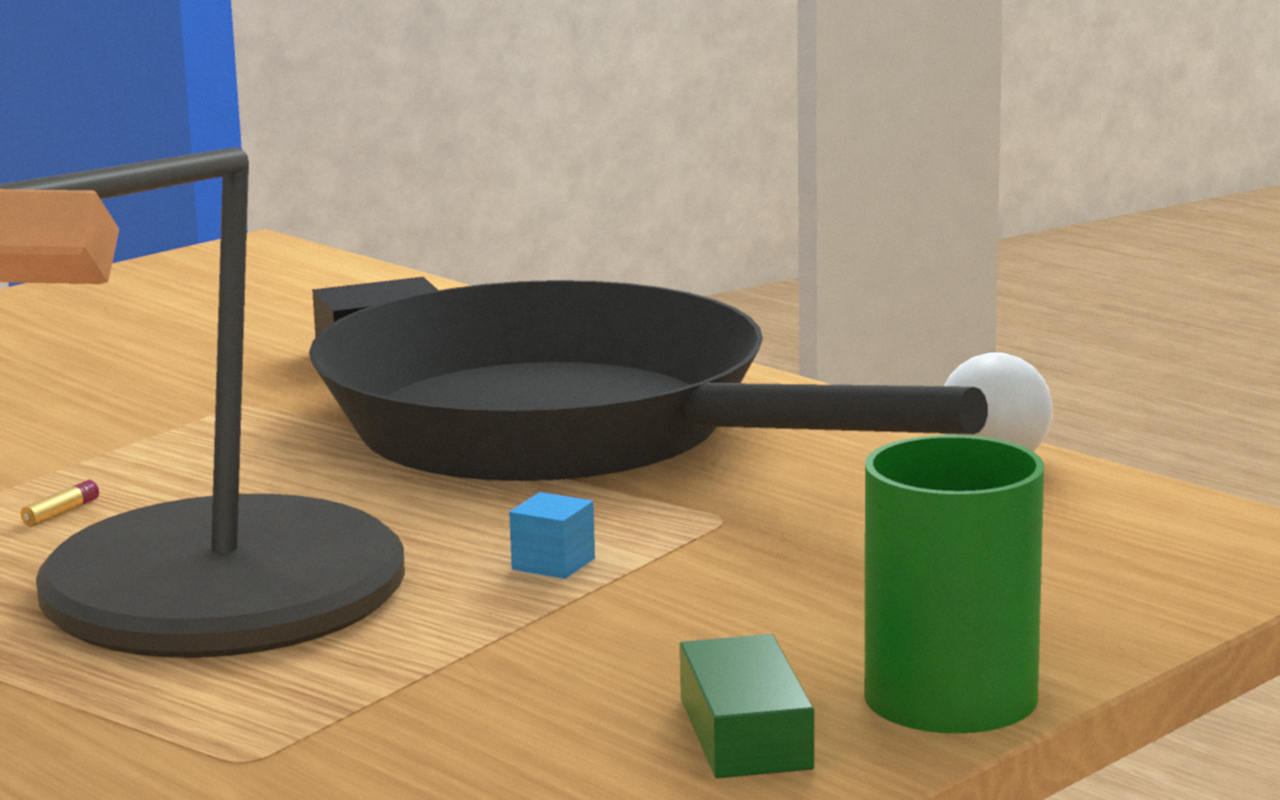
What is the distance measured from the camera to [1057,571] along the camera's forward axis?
117.1 centimetres

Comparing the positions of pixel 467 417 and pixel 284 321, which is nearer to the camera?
pixel 467 417

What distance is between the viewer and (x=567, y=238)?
454.3cm

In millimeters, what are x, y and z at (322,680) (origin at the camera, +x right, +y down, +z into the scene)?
(-131, 116, 1074)

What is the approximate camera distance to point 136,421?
55.48 inches

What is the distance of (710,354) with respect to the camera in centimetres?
142.6

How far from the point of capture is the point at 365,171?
169.33 inches

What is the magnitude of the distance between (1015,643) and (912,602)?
4.5 cm

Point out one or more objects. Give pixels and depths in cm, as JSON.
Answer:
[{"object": "battery", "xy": [59, 503], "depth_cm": 126.3}, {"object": "mug", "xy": [953, 582], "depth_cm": 99.4}]

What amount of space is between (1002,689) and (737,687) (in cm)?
10.5

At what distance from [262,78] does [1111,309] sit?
1.54 m

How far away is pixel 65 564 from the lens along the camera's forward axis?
3.795 ft

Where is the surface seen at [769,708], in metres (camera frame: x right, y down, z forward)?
(0.049, 0.116, 0.978)

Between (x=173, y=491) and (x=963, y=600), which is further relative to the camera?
(x=173, y=491)

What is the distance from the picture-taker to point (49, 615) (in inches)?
44.42

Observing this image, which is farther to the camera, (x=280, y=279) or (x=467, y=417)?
(x=280, y=279)

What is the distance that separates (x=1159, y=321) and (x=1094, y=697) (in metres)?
3.55

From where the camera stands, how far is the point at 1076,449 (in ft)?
12.72
